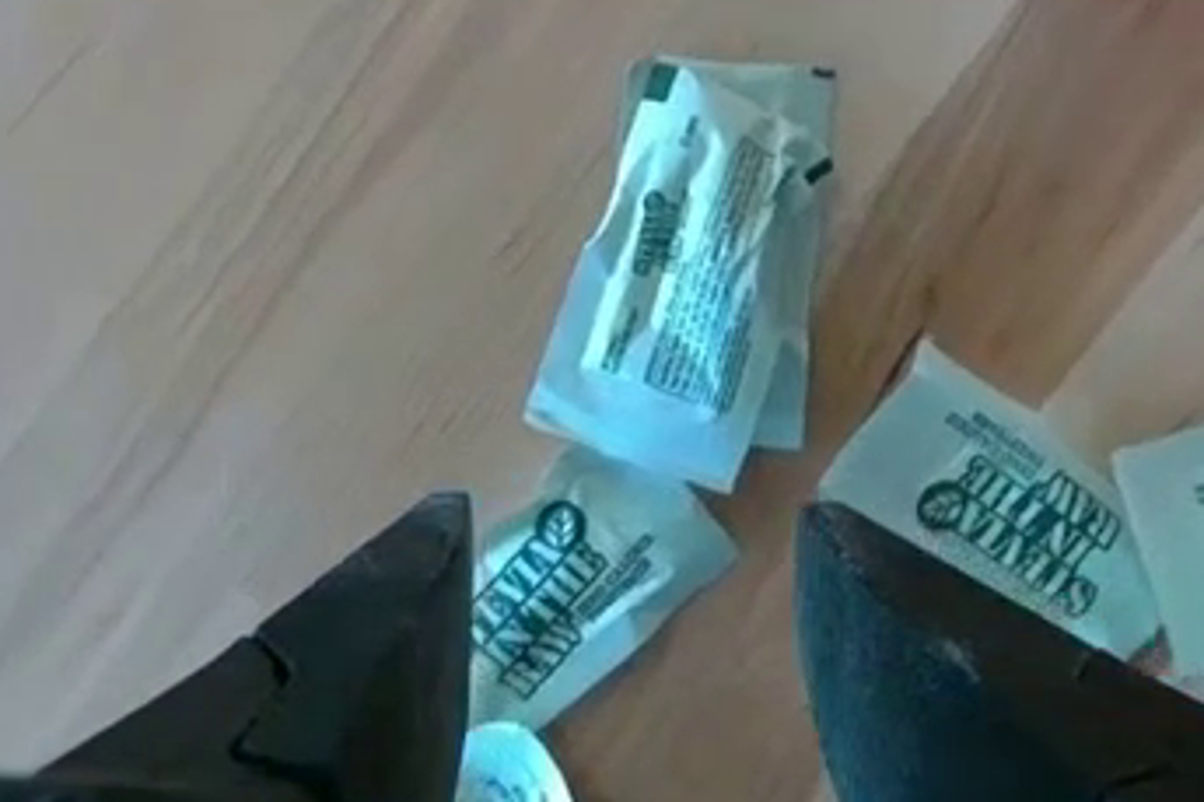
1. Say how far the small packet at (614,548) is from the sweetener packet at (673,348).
Roughly 0.035 metres.
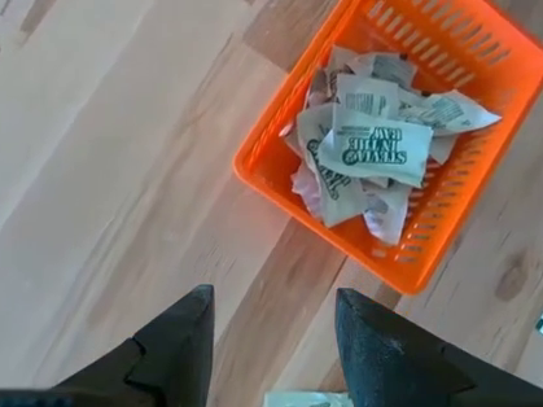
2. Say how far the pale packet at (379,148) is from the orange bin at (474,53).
Roughly 0.090 metres.
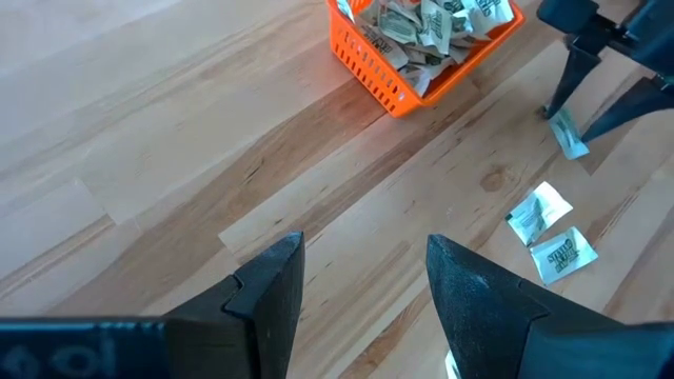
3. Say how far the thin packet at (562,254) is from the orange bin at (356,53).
Roughly 0.261 metres.
